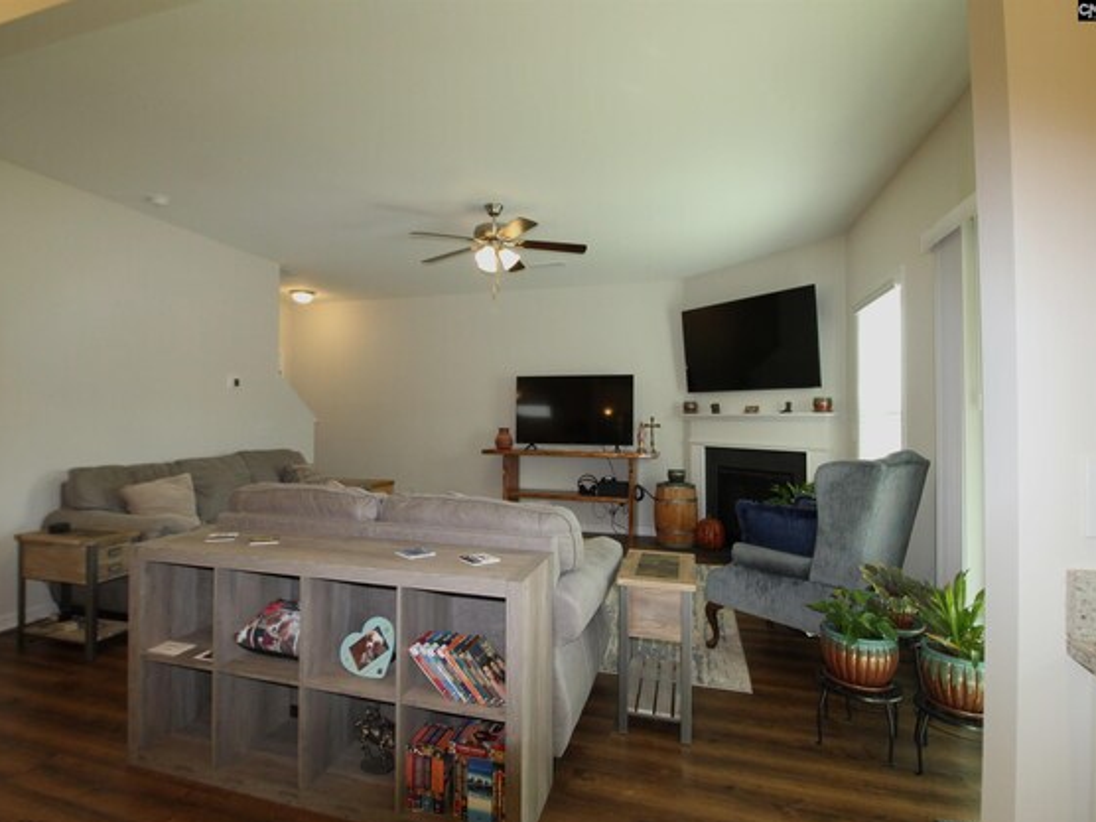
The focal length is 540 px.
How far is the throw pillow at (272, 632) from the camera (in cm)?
189.1
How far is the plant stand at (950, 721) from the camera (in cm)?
171.2
